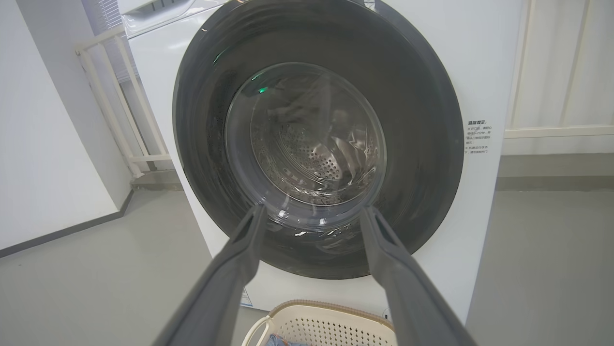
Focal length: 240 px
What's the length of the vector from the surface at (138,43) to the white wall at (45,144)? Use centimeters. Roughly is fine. About 134 centimeters apart.
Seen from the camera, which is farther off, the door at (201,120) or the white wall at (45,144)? The white wall is deeper.
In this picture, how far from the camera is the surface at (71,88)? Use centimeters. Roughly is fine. It's 134 centimeters away.
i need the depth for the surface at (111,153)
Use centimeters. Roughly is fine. About 164 centimeters.
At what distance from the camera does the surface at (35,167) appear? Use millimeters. About 1225 millimeters.
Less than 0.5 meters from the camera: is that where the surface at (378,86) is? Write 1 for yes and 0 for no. 1
